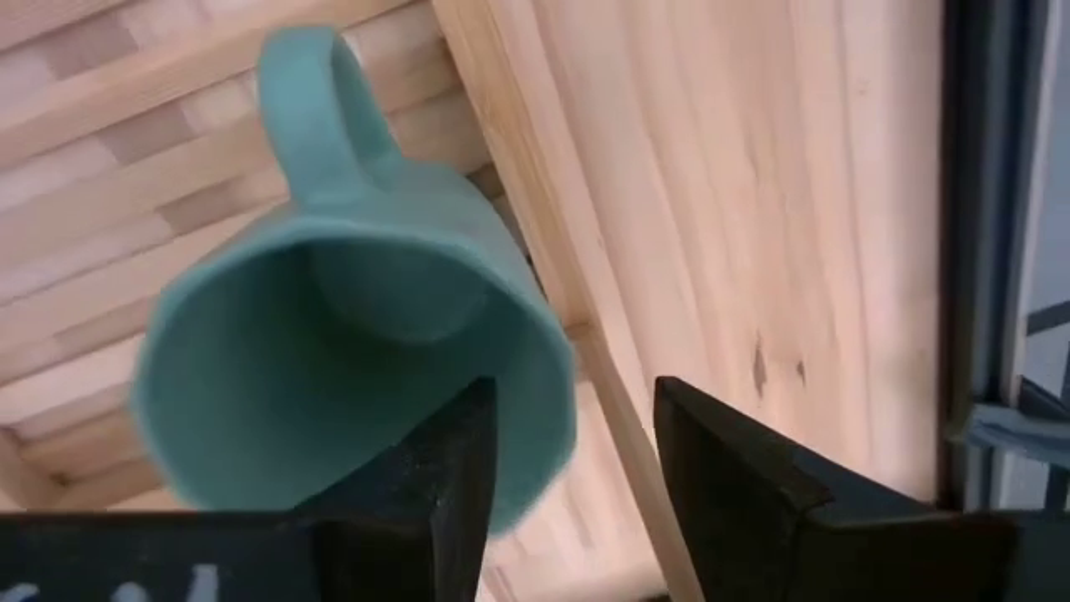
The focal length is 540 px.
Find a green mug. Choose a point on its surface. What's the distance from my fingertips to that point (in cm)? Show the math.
Where the fingertips would meet: pixel (583, 399), depth ≈ 10.9 cm
Green mug: pixel (341, 362), depth ≈ 17.9 cm
Ahead = object depth - fingertip depth = 17.9 - 10.9 = 7.0 cm
Right of the fingertips ≈ -7.3 cm
Down from the fingertips ≈ 0.0 cm
Straight-line distance = sqrt(ahead^2 + right^2 + down^2) = sqrt(7.0^2 + (-7.3)^2 + 0.0^2) = 10.1 cm
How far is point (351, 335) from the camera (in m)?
0.191
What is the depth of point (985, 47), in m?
0.174
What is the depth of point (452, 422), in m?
0.082
